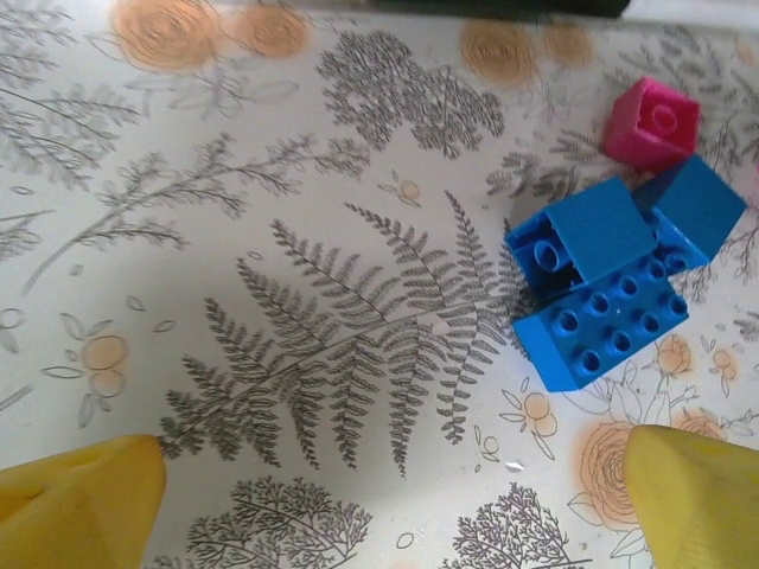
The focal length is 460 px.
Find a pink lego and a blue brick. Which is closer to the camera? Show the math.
Pink lego: at (652, 127), depth ≈ 20.4 cm
Blue brick: at (591, 234), depth ≈ 16.8 cm
Compare the depths: 16.8 < 20.4
Closer to the camera: blue brick
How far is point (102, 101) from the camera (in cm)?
17.0
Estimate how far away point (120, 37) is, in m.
0.178
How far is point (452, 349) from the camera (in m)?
0.178
